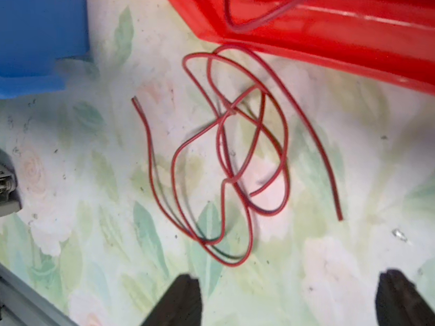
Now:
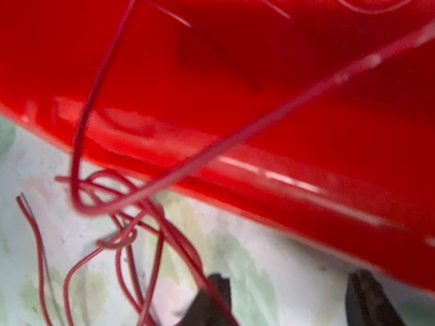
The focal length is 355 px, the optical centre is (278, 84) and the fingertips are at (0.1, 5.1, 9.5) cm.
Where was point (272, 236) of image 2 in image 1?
[343, 113]
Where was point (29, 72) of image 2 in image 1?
out of view
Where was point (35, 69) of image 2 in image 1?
out of view
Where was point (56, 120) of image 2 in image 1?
out of view
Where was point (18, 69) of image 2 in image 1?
out of view
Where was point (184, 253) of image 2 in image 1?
[269, 133]
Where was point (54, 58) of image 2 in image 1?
out of view
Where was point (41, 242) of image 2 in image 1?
[149, 134]
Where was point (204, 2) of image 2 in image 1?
out of view
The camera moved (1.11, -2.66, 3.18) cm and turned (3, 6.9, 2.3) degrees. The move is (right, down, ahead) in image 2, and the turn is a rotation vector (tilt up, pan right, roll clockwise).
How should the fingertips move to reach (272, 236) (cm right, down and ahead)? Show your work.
In image 1: (343, 113)
Lens distortion: small
Corrected for the turn = (343, 113) rotated by (-3, -6.9, -2.3) degrees = (301, 129)
Parallax in y = 129 − 236 = -107 px
Pixels from centre = 129 − 84 = 45 px
Depth = (focal length × move down − pixels from centre × move ahead) / parallax = (355 × (-2.66) − 45 × 3.18) / (-107) = (-944.3 − 143.1) / (-107) = -1087.4 / (-107) = 10.2 cm
Right of the camera ≈ -0.2 cm
Down from the camera ≈ 4.1 cm
From the fingertips = (right, down, depth) − fingertips = (-0.2, 4.1, 10.2) − (0.1, 5.1, 9.5) = (-0.3, -1.0, 0.7) cm
Between the fingers? maybe
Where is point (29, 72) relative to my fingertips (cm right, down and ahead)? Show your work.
In image 1: out of view, so can't triangulate
Depth ≈ 7.8 cm
Right of the camera = (x − centre x) × depth / focal length = (29 − 278) × 7.8 / 355 = -5.5 cm
Down from the camera = (y − centre y) × depth / focal length = (72 − 84) × 7.8 / 355 = -0.3 cm
From the fingertips = (right, down, depth) − fingertips = (-5.5, -0.3, 7.8) − (0.1, 5.1, 9.5) = (-5.6, -5.4, -1.7) cm
Between the fingers? no
